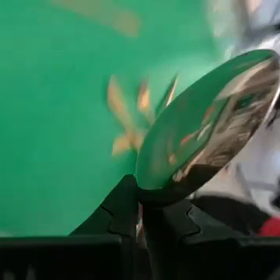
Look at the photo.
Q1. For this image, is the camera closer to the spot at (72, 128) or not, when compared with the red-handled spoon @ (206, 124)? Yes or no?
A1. No

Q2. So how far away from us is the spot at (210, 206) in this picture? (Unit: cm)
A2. 67.7 cm

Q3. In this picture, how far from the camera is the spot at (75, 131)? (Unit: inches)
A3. 12.7 in

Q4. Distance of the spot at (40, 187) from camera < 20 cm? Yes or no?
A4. No

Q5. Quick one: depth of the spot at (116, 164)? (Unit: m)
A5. 0.385 m

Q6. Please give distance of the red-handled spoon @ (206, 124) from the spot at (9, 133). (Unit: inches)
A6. 9.3 in

